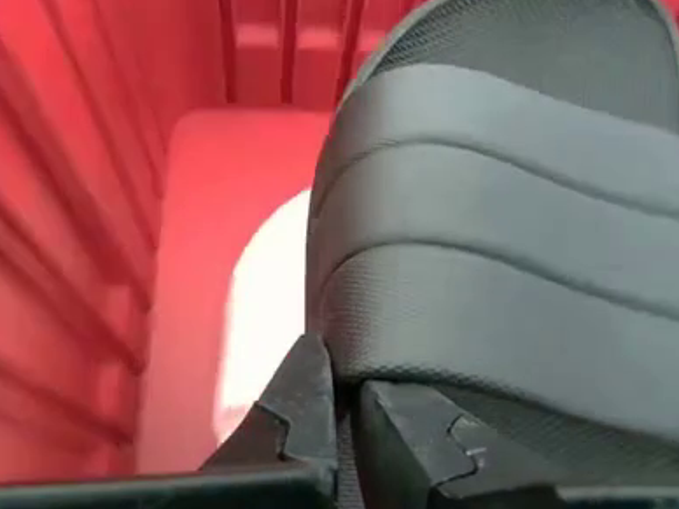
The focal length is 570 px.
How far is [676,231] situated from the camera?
116 mm

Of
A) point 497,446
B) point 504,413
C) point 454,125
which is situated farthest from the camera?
point 454,125

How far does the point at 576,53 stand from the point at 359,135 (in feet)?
0.254

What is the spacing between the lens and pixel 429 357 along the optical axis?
8.8cm

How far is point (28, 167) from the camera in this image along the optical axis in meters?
0.142

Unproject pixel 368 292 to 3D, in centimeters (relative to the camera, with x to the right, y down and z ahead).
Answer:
(0.5, 0.6, 9.5)

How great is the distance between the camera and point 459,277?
3.78 inches

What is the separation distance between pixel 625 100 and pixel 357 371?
4.66 inches

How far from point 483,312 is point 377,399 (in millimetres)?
25

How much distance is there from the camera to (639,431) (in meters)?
0.097

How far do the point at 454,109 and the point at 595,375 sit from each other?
0.056m

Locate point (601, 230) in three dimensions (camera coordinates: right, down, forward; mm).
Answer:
(49, -5, 110)

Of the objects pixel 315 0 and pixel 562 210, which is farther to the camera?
pixel 315 0

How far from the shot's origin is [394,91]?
11.9cm

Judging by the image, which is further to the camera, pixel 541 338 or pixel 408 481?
pixel 541 338

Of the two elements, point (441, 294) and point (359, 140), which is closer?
point (441, 294)

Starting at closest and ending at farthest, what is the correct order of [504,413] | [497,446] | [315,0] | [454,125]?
[497,446] → [504,413] → [454,125] → [315,0]

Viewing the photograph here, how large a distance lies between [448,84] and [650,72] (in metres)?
0.077

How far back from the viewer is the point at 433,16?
0.484 ft

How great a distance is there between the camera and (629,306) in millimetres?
105

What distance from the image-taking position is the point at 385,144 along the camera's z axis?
0.111m

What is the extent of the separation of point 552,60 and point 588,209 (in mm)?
62

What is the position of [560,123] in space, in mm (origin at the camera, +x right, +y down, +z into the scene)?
(45, -27, 120)
